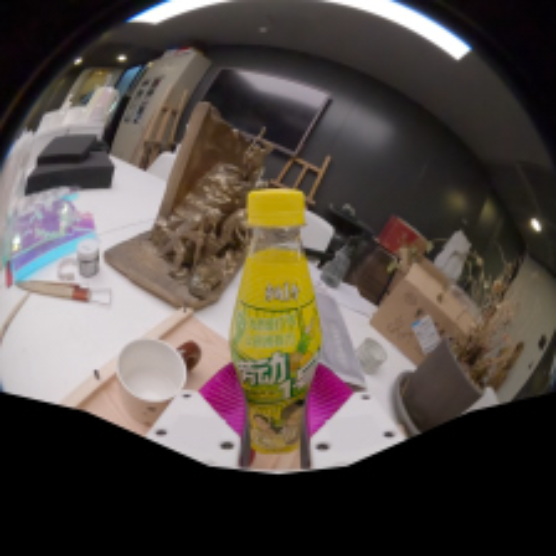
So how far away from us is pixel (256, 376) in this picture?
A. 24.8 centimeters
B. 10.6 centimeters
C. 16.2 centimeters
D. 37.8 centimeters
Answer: B.
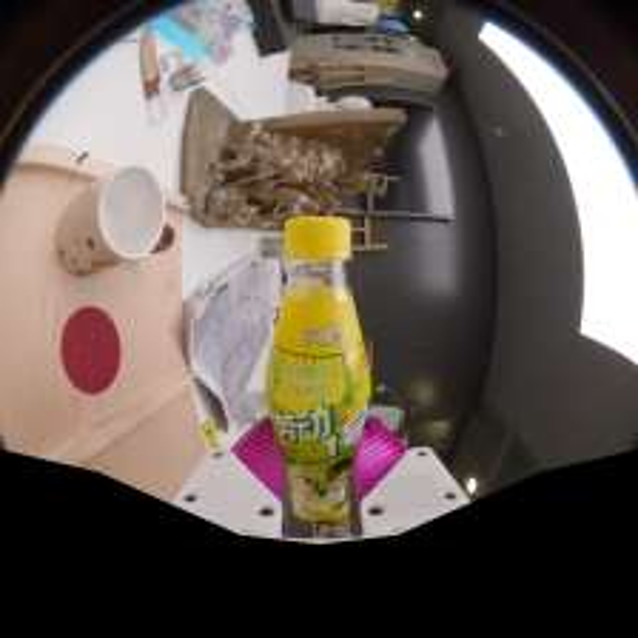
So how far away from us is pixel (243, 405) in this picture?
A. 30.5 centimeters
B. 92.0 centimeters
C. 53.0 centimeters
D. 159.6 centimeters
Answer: C.
